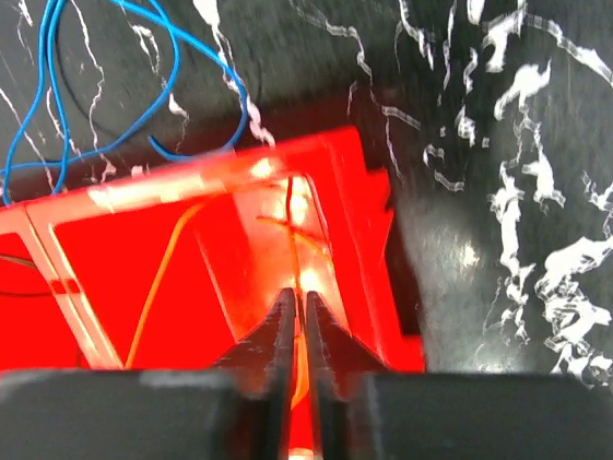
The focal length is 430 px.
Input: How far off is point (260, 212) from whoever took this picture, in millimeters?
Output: 214
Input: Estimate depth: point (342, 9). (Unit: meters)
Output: 0.173
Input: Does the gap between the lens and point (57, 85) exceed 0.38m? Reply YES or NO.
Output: NO
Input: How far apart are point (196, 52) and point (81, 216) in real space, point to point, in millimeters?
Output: 94
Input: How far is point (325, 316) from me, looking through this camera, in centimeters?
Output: 11.5
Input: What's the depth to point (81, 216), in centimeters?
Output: 15.0
